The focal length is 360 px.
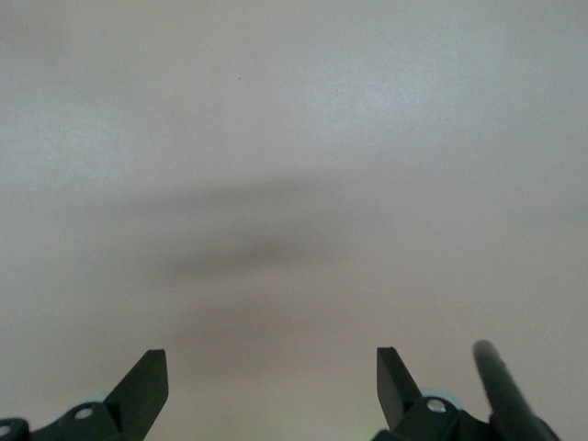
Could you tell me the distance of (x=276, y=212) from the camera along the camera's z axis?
0.549m

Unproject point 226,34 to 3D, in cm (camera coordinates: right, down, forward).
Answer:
(-9.8, -26.4, 49.6)

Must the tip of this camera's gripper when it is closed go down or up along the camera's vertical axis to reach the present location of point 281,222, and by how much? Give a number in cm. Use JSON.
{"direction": "up", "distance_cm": 5.8}

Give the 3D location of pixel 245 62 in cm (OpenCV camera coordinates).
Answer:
(-7.2, -22.6, 50.3)

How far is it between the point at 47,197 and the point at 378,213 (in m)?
0.527

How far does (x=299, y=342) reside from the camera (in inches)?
23.46

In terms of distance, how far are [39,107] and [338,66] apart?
1.489ft

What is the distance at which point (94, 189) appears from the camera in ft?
1.832

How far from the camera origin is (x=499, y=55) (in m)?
0.480

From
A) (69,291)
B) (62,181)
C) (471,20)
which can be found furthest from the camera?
(69,291)

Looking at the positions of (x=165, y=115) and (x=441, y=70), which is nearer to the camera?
(x=441, y=70)

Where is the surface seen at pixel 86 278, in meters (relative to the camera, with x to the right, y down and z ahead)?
(-0.352, 0.096, 0.593)

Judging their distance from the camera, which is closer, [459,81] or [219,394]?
[459,81]

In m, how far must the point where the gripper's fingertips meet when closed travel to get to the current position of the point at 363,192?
0.399

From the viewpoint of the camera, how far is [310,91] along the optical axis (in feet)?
1.662

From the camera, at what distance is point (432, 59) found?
0.487 m

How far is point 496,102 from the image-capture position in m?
0.493

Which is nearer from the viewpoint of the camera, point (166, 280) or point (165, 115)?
point (165, 115)

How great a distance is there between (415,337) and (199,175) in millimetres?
434

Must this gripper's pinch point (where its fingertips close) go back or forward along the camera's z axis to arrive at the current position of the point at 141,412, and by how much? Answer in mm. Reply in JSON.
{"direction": "back", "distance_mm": 39}

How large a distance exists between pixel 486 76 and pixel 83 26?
575 millimetres

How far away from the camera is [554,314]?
1.830ft

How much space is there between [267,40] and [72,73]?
29.5cm

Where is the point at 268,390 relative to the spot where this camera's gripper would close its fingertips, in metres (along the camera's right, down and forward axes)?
(-0.037, 0.237, 0.457)

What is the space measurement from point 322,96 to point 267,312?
350mm

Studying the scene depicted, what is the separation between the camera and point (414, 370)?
0.596m

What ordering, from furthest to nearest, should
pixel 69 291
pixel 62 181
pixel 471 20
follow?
pixel 69 291, pixel 62 181, pixel 471 20
